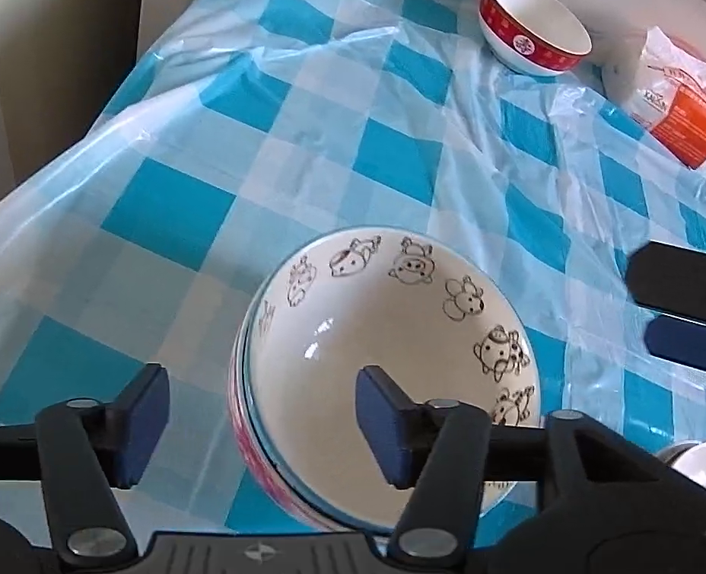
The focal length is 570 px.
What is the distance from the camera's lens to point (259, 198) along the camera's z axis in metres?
0.29

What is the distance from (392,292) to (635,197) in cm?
32.5

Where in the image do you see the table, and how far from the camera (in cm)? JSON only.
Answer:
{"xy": [176, 215], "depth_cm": 26.9}

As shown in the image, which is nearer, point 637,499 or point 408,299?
point 637,499

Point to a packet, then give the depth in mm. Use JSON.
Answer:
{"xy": [678, 101], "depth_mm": 461}

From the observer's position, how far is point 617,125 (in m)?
0.47

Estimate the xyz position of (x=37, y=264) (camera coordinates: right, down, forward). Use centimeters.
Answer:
(-14.2, -0.8, 22.8)

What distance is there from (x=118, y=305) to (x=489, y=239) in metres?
0.22

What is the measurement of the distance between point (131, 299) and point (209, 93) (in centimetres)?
14.1

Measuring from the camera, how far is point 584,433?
9.4 cm

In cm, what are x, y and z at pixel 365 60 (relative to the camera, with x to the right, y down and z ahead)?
(1.2, -16.3, 38.8)

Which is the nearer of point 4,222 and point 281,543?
point 281,543

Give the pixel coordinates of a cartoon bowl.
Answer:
[395,336]

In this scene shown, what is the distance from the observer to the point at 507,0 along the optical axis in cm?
46.1

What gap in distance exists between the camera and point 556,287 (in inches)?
13.62

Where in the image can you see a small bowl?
(534,25)

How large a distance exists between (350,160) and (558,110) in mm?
231

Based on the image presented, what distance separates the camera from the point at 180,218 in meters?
0.27

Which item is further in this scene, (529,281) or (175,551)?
(529,281)

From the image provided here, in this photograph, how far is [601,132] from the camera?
46.7 cm

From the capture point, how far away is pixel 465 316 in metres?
0.22
